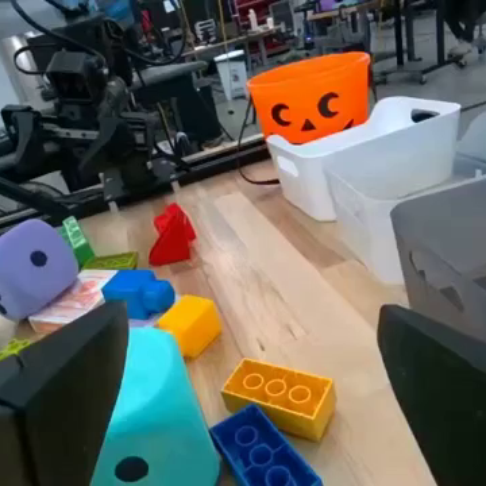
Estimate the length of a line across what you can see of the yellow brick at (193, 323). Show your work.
Actual span ≈ 4.1 cm
Edges: (174, 303), (210, 341)
Apparent span = sqrt((210 - 174)^2 + (341 - 303)^2) = 52 px
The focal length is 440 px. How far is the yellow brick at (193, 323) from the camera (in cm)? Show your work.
Distance from the camera = focal length * actual span / apparent span = 440 * 4.1 / 52 = 34.7 cm
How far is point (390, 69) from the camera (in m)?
4.631
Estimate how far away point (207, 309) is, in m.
0.355
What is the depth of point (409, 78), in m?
4.314
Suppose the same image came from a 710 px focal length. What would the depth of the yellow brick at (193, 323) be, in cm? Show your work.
Distance from the camera = focal length * actual span / apparent span = 710 * 4.1 / 52 = 56.0 cm
